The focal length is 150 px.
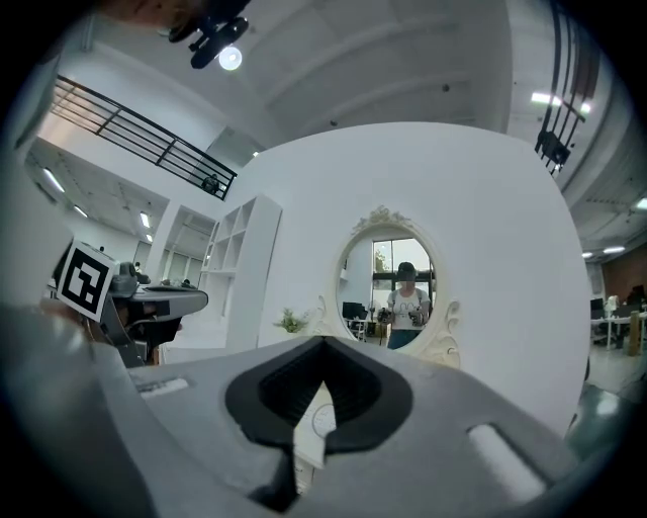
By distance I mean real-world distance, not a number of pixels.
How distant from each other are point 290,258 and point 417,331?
84.8 cm

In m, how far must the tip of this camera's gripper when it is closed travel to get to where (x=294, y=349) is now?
0.024

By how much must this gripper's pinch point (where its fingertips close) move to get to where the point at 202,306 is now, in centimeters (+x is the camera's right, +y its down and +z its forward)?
(-16.2, 1.2, 6.6)

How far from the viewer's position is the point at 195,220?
273.8 cm

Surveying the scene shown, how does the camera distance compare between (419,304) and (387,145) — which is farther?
(387,145)

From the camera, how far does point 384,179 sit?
31.73 inches

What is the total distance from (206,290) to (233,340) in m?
0.751

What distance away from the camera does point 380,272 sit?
69.5 cm

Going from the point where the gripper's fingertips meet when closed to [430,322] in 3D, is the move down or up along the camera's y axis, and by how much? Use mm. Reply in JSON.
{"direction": "down", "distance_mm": 188}

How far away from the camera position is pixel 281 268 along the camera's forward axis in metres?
1.062

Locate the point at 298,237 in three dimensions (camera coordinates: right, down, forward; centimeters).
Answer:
(-18.7, -15.2, 105.8)

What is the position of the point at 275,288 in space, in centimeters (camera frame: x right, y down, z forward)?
(-35.1, 21.2, 103.7)

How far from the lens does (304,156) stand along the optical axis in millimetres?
1448

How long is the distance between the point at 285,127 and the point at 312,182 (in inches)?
175.31

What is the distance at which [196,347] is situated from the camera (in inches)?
26.88

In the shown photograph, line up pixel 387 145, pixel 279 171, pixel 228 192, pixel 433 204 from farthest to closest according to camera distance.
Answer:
pixel 228 192 → pixel 279 171 → pixel 387 145 → pixel 433 204

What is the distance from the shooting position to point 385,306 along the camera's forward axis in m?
0.638

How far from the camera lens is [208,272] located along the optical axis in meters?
1.310

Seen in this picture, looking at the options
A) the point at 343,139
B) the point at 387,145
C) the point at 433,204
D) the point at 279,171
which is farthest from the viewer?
the point at 279,171

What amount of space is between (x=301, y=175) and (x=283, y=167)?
20.72 inches

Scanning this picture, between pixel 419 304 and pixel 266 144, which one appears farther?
pixel 266 144

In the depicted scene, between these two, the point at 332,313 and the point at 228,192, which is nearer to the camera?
the point at 332,313

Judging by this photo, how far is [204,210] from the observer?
2.498 m

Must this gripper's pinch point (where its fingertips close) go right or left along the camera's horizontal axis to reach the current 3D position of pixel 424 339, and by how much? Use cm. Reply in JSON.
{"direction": "right", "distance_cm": 37.9}

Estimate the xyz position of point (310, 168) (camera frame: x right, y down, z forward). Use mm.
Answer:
(-133, -834, 1287)

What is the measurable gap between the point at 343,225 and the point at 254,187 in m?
1.817

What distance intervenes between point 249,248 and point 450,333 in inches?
48.10
